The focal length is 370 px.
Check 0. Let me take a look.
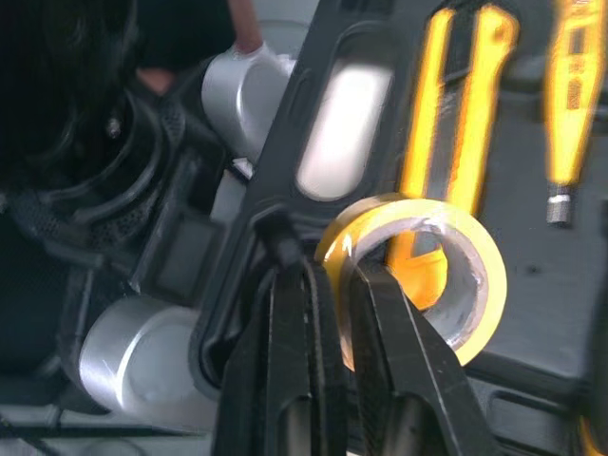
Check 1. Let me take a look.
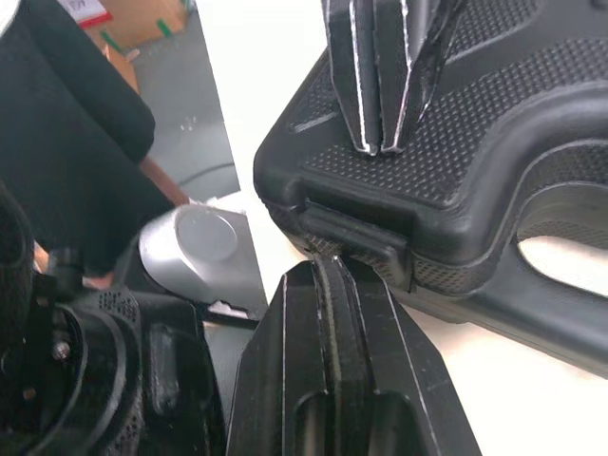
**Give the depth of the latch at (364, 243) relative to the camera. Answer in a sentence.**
The camera is 89 millimetres from the latch at (364, 243).

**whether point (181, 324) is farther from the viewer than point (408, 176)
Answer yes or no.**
yes

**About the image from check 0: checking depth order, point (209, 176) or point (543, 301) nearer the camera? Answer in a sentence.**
Point (543, 301) is in front.

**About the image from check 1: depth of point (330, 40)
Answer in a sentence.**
I'd say 87 millimetres.

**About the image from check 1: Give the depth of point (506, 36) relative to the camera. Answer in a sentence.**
I'd say 88 millimetres.

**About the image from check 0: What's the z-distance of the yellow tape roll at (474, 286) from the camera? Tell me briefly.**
Roughly 92 millimetres from the viewpoint.

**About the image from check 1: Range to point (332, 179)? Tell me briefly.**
Roughly 88 millimetres.

